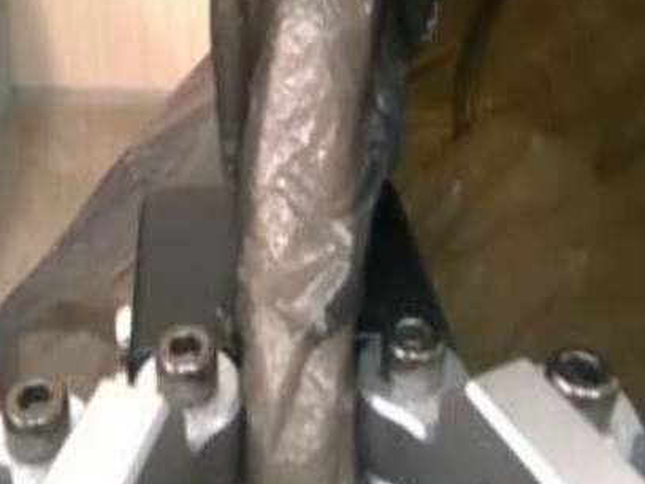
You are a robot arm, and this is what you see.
- Please report the distance between the lens and the point at 430,472. [cm] Reply in plain English.
- The point at 430,472 lies at roughly 10.1 cm from the camera.
- Report the depth difference of the point at 19,175 with respect to the point at 183,448. [cm] Reply in plain English.
- Compared with the point at 183,448, the point at 19,175 is farther from the lens by 80.6 cm.
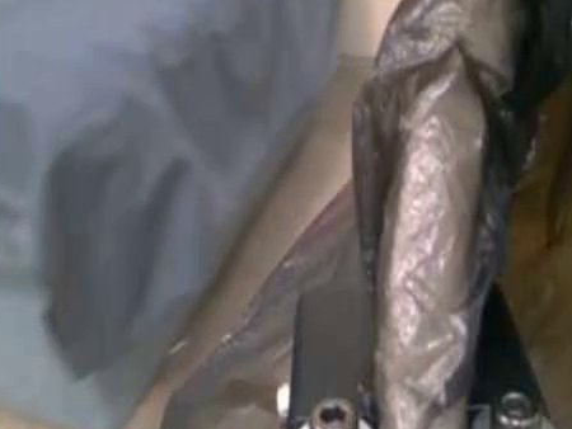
- Please report the distance between the lens and the point at 289,14. [cm] Reply in plain English.
- The point at 289,14 lies at roughly 80.0 cm from the camera.
